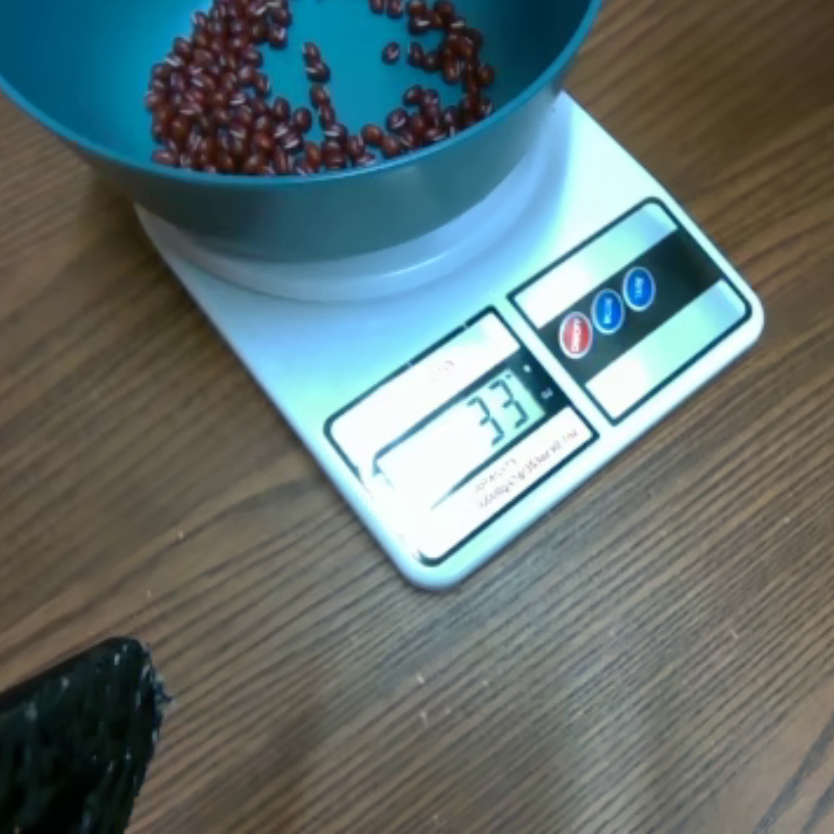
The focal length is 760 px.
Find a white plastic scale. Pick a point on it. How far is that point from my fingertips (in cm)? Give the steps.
Where the fingertips would meet: pixel (522, 684), depth ≈ 9.5 cm
White plastic scale: pixel (539, 326), depth ≈ 24.9 cm
Ahead = object depth − fingertip depth = 24.9 − 9.5 = 15.4 cm
Right of the fingertips ≈ 0.4 cm
Down from the fingertips ≈ -6.2 cm
Total distance = √(ahead² + right² + down²) = √(15.4² + 0.4² + (-6.2)²) = 16.6 cm
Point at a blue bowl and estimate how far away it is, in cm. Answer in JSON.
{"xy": [66, 45], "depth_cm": 21.4}
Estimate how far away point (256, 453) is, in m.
0.25
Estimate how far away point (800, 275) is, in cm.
28.7
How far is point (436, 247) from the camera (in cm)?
23.2
